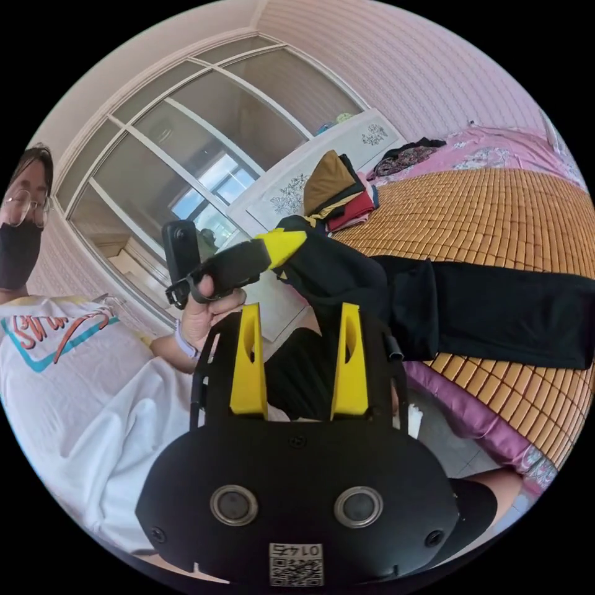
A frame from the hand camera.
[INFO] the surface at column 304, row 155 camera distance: 1.090 m
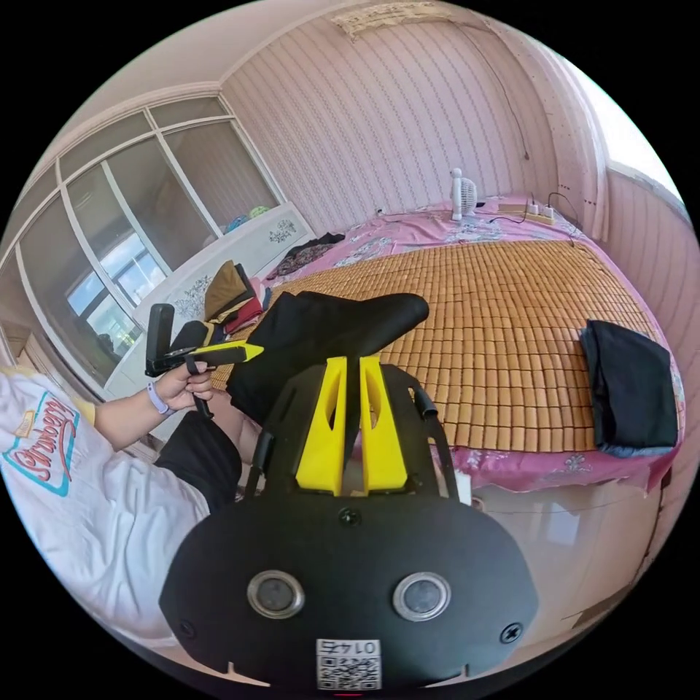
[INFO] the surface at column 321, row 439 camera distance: 0.071 m
